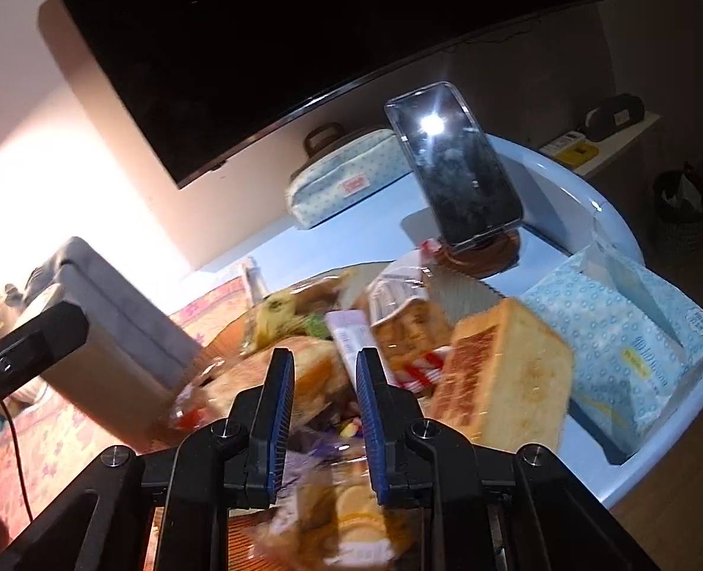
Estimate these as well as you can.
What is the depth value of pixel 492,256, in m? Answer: 0.328 m.
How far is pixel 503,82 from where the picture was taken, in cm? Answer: 58.2 cm.
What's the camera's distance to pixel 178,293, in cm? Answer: 58.1 cm.
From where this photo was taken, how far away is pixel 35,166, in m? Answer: 0.409 m.
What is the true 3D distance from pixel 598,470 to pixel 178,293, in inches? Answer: 24.4 in.
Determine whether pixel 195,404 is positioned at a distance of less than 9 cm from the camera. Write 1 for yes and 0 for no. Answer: 0
